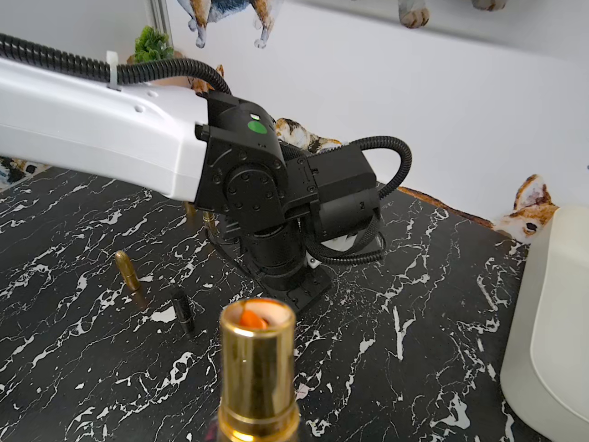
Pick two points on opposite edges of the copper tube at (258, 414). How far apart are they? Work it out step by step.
Real size: about 1.8 cm
Opposite edges: (218, 414), (299, 414)
Size in the image = 299 - 218 = 81 px
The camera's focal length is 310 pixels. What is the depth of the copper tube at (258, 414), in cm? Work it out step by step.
Depth = focal length * real size / size in the image = 310 * 1.8 / 81 = 6.9 cm
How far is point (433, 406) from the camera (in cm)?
36.8
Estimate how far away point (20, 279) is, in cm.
47.9
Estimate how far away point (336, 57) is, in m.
0.588
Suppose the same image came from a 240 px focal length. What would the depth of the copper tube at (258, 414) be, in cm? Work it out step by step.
Depth = focal length * real size / size in the image = 240 * 1.8 / 81 = 5.3 cm
